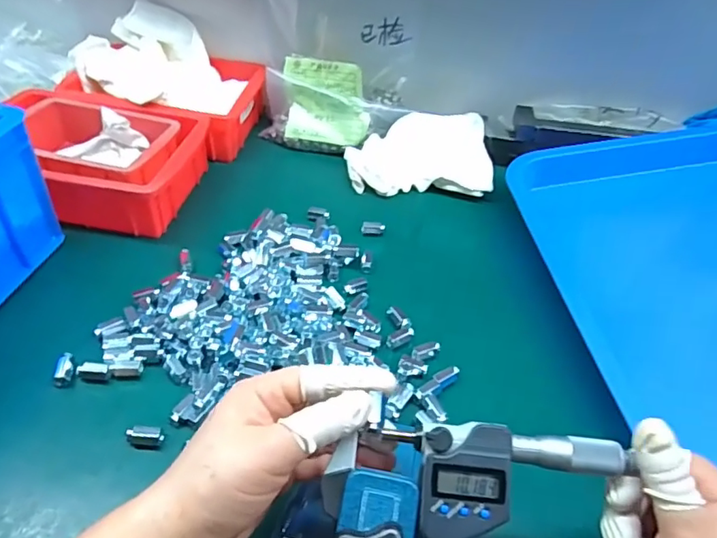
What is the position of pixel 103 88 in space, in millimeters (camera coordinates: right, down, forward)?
(-278, -197, 591)

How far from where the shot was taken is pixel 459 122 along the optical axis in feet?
1.992

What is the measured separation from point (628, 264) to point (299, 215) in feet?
1.089

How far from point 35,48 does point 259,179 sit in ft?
0.992

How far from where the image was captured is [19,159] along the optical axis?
41.8cm

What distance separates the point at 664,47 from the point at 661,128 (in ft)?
0.325

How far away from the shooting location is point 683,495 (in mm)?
252

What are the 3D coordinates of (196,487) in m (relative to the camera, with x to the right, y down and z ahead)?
(-0.072, 0.097, 0.240)

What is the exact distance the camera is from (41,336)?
404 millimetres

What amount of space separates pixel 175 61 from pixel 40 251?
0.946ft

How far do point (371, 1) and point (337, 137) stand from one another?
143 mm

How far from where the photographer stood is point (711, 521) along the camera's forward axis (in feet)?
0.806

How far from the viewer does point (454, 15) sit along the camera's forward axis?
63.3 cm

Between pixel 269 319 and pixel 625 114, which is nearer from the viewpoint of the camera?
pixel 269 319

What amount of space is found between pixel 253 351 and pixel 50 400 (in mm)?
142

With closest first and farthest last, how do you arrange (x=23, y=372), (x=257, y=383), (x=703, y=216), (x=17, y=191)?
(x=257, y=383) < (x=23, y=372) < (x=17, y=191) < (x=703, y=216)

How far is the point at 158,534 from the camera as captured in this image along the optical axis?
240 millimetres

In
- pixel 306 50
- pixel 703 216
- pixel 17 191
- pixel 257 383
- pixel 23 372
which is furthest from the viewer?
pixel 306 50

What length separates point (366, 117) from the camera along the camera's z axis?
1.987 feet

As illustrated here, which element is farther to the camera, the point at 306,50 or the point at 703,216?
the point at 306,50

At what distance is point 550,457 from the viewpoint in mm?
269

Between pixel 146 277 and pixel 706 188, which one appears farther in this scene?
pixel 706 188

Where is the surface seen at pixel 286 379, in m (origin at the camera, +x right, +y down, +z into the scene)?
(-0.038, 0.058, 0.285)
